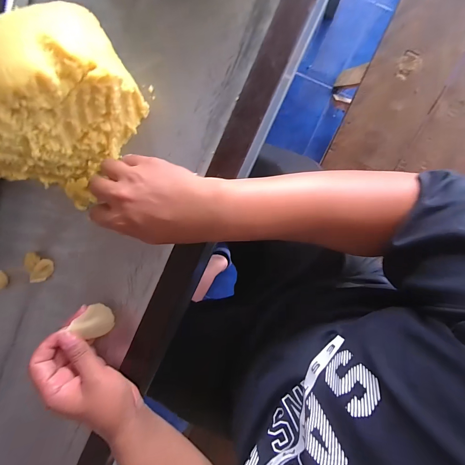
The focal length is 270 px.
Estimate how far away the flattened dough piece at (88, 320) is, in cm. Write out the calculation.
Endpoints: (77, 336), (108, 307)
Actual size: about 5.3 cm
Size in the image = sqrt((108 - 77)^2 + (336 - 307)^2) = 42 px
Distance from the camera = focal length * actual size / size in the image = 270 * 5.3 / 42 = 34.1 cm
